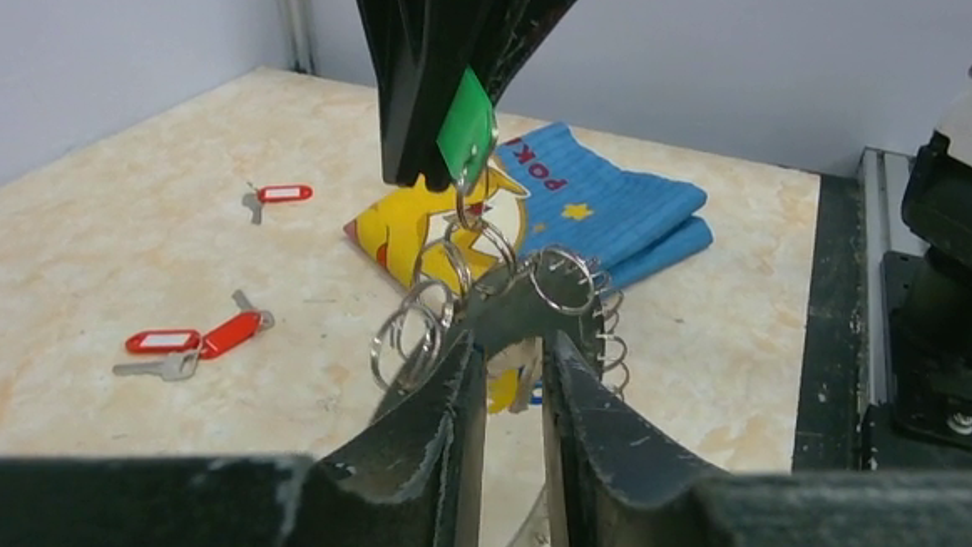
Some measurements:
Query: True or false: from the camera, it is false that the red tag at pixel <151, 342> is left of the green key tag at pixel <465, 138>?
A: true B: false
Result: B
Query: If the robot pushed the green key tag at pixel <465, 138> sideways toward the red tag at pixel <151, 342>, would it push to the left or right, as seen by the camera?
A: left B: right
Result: A
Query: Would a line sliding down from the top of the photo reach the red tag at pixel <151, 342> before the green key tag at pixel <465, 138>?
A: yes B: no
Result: B
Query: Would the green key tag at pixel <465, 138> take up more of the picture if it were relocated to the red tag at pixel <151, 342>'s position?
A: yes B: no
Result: B
